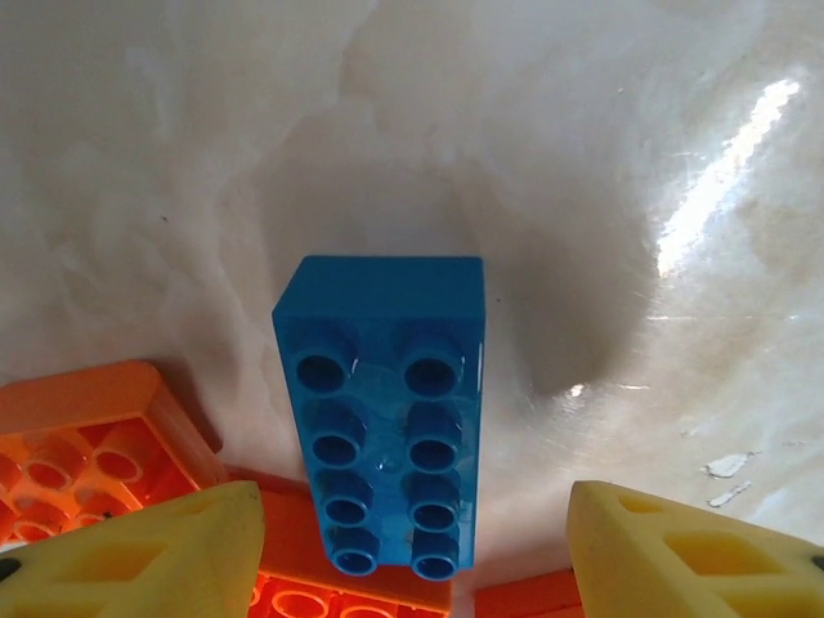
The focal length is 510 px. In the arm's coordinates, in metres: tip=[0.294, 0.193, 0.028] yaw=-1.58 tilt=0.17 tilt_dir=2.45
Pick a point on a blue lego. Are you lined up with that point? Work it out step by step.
Blue lego: pixel (386, 406)
Going straight down, the gripper lands at: (415, 505)
Error right in the image ≈ -0.005 m
Error up in the image ≈ 0.023 m
Image right, in the arm's axes = (cos(yaw), sin(yaw)) = (cos(-1.58), sin(-1.58)) = (-0.009, -1.000)
Image up, in the arm's axes = (-sin(yaw), cos(yaw)) = (1.000, -0.009)
Move = error right × image right + error up × image up = -0.005 × (-0.009, -1.000) + 0.023 × (1.000, -0.009) = (0.023, 0.005) m
New position = tip + move = (0.294, 0.193) + (0.023, 0.005) = (0.317, 0.198) m
Distance to move = √(0.023² + 0.005²) = 0.024 m
Lined up (within 0.02 m)? 0.024 ≥ 0.02, so no
